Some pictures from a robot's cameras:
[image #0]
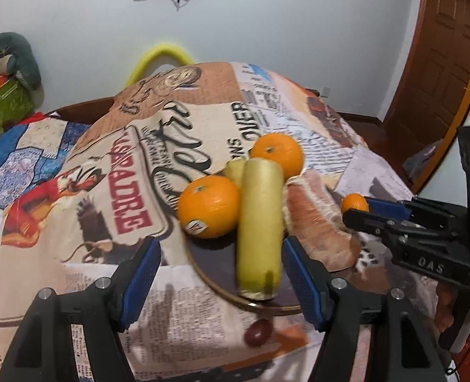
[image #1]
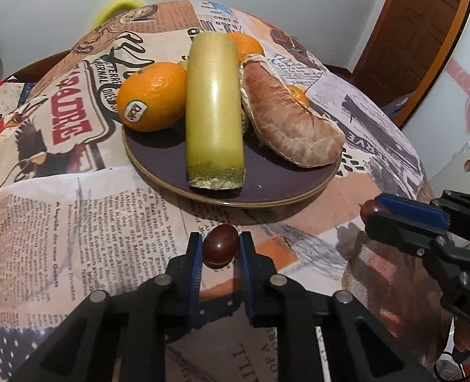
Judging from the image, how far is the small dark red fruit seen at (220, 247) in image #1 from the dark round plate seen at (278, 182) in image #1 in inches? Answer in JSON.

{"estimate_in": 2.6}

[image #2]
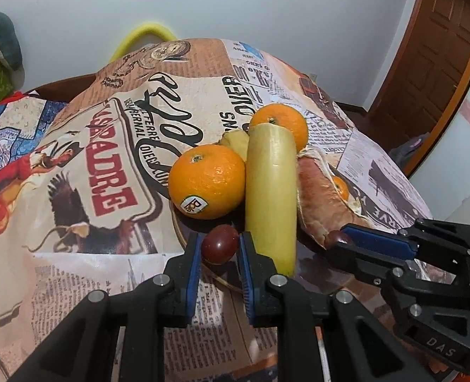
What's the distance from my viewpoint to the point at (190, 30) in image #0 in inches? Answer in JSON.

{"estimate_in": 39.6}

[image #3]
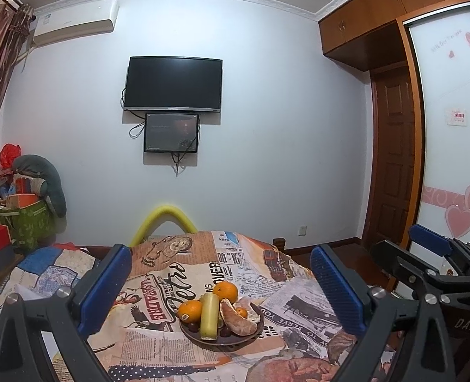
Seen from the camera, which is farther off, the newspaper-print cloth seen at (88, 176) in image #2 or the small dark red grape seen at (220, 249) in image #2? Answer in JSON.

{"estimate": "newspaper-print cloth"}

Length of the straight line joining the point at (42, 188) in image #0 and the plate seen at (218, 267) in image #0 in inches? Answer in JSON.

{"estimate_in": 10.5}

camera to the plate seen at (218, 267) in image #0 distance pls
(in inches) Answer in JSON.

{"estimate_in": 7.3}

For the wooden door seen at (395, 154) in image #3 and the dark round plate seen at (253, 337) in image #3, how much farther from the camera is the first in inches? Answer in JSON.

{"estimate_in": 53.2}

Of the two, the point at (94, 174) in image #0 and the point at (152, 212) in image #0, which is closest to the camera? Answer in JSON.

{"estimate": "point at (152, 212) in image #0"}

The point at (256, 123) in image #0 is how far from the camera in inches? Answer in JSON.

{"estimate_in": 15.7}

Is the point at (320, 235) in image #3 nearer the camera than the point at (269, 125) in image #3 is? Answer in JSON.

{"estimate": false}

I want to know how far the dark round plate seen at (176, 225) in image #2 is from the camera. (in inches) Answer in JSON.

{"estimate_in": 6.3}

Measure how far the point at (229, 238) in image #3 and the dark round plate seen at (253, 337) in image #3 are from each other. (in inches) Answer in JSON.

{"estimate_in": 21.2}

